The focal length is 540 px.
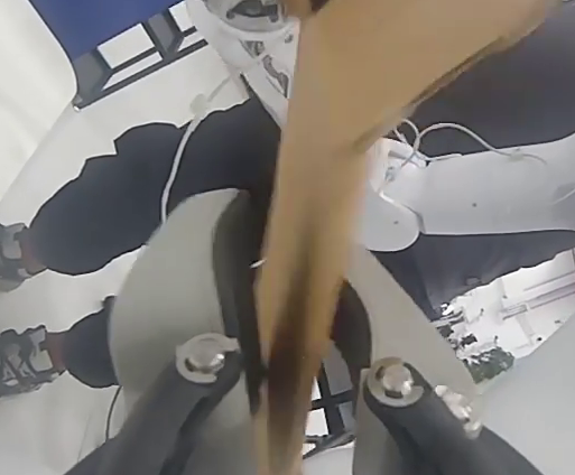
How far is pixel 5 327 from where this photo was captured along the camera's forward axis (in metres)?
1.248

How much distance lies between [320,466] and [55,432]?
1.058m

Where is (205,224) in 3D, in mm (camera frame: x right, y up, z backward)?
(-18, 3, -123)

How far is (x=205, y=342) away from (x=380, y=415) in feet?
0.104

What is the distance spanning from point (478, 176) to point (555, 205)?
8.1cm

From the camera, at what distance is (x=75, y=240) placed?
107.6 centimetres

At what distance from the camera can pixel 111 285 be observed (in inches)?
67.79

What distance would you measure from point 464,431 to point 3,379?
122.3 cm

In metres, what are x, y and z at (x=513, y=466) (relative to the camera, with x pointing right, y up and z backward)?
(0.034, -0.035, -0.078)

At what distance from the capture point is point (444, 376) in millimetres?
92

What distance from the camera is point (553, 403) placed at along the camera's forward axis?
13.68 inches

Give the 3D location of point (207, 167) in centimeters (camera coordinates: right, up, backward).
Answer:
(-12.7, 11.2, -86.8)

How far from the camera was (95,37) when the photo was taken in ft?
2.278

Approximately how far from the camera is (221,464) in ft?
0.274

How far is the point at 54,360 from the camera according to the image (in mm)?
1140

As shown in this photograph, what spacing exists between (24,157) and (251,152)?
40.7 centimetres

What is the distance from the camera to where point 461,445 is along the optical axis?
7.8 centimetres

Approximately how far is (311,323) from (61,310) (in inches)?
58.38
